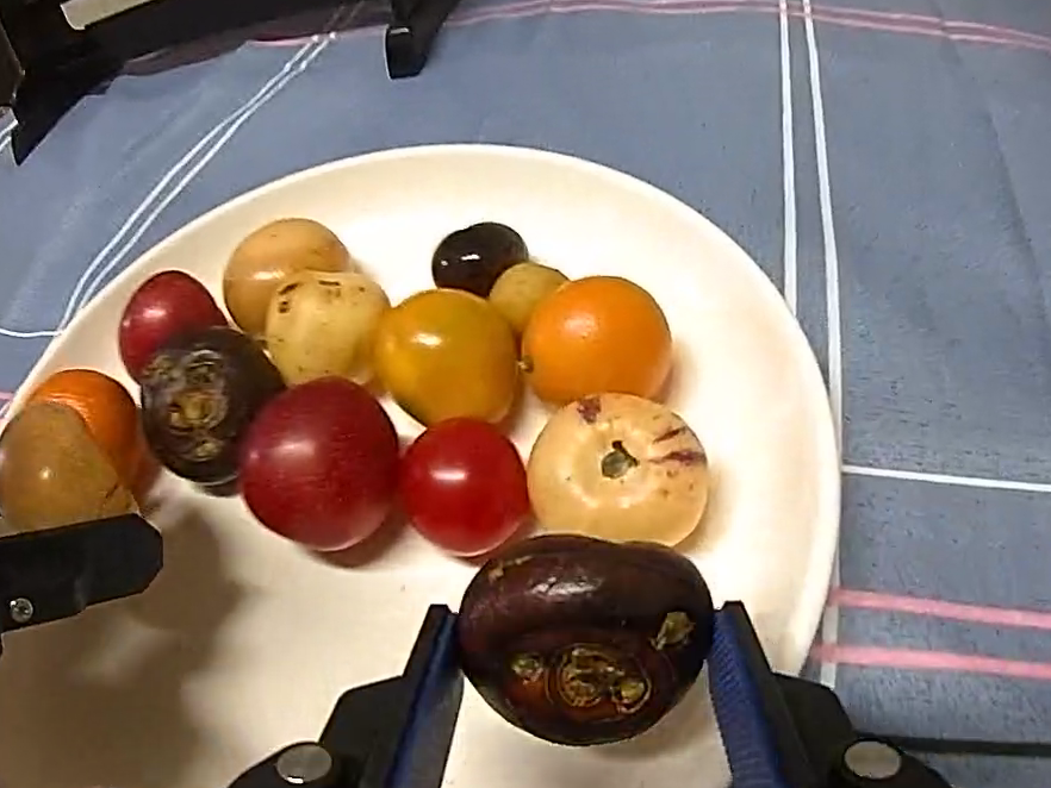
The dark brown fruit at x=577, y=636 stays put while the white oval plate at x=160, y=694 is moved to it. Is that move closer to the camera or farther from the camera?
closer
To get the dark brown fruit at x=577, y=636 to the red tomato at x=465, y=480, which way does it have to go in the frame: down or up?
up
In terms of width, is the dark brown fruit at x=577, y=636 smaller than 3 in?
yes
